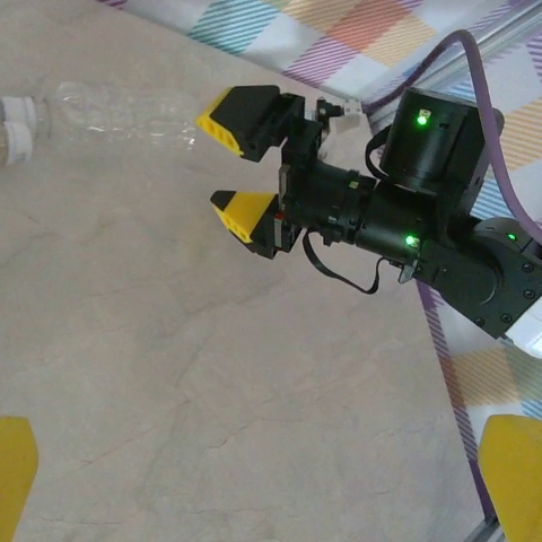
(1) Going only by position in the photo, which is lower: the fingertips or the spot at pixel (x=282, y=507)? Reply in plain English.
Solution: The spot at pixel (x=282, y=507) is lower in the photo.
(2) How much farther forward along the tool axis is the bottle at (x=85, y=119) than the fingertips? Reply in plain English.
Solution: Looks like 31.1 cm.
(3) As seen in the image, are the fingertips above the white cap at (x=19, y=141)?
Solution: No.
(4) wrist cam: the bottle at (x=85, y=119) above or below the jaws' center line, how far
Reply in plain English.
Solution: Target offset 2.7 cm up.
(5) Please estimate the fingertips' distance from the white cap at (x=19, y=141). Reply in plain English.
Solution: The fingertips are 30.8 cm from the white cap at (x=19, y=141).
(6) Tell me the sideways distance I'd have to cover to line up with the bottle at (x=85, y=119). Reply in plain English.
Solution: 13.7 cm to the left, roughly.
